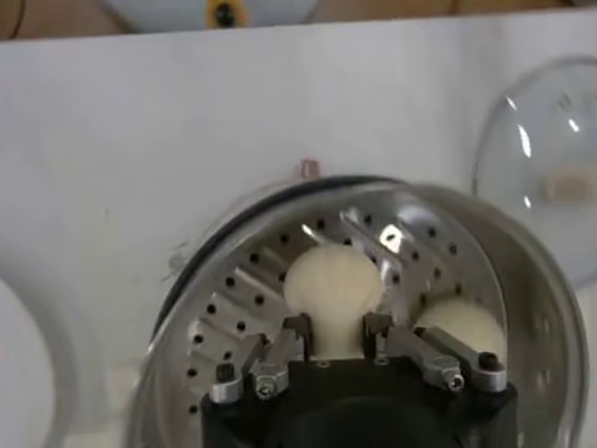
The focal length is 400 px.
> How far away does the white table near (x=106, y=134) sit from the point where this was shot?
approximately 38.6 centimeters
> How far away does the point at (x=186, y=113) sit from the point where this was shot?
approximately 39.9 centimeters
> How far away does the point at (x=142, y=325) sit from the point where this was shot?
approximately 42.5 centimeters
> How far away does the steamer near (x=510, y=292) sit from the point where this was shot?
approximately 30.4 centimeters
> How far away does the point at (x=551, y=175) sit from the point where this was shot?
approximately 46.7 centimeters
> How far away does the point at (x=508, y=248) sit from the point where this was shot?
approximately 27.6 centimeters
